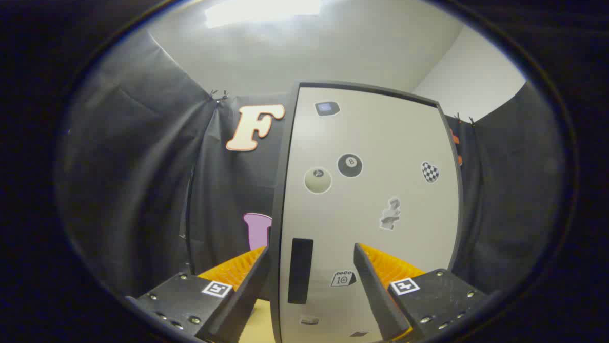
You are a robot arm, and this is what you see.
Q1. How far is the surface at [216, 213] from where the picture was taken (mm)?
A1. 536mm.

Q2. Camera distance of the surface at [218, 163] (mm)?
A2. 589mm.

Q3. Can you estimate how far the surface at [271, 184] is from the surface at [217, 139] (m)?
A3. 0.33m.

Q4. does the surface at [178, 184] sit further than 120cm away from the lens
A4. No.

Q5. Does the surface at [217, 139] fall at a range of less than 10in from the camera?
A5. No.

